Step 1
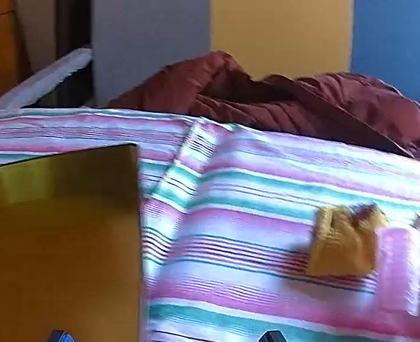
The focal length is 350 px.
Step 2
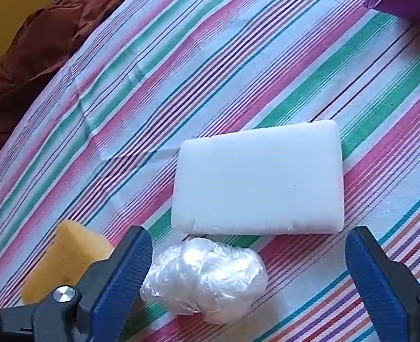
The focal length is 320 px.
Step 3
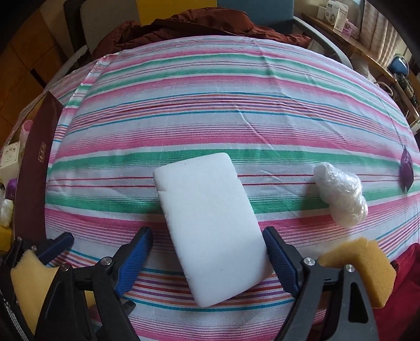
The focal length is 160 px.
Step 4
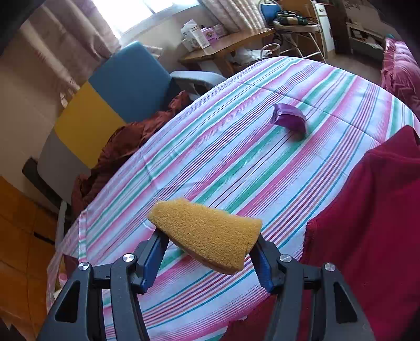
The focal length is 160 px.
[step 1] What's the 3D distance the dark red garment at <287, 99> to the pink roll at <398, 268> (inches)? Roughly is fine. about 16 in
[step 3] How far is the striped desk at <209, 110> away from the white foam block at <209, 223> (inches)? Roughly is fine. about 5 in
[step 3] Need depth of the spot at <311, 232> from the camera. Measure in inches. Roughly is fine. about 4 in
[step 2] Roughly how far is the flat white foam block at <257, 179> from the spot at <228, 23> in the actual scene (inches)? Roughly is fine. about 6 in
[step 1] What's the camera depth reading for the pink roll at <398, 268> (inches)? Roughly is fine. about 9 in
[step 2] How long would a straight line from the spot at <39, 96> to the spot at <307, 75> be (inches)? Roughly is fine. about 15 in
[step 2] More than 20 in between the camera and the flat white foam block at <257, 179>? no
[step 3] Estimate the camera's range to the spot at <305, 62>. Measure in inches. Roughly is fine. about 7 in
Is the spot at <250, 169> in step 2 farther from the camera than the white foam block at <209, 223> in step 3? yes
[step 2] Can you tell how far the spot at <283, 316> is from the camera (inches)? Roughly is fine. about 6 in
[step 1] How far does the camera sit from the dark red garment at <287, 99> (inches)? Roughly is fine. about 22 in
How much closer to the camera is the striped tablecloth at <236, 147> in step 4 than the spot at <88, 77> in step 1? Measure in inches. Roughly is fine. 31 in
